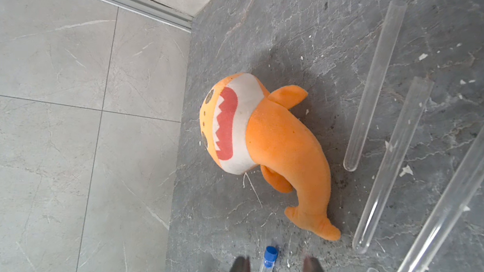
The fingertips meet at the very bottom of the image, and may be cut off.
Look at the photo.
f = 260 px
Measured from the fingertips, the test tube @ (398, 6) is 23.2 cm away.
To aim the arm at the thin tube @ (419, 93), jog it 11.4 cm to the right and 0.8 cm up.
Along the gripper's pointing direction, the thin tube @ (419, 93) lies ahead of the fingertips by 14.0 cm.
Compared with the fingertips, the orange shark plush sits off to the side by 2.8 cm to the left.
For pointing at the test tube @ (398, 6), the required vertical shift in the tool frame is up.
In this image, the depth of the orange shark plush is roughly 28.2 cm.
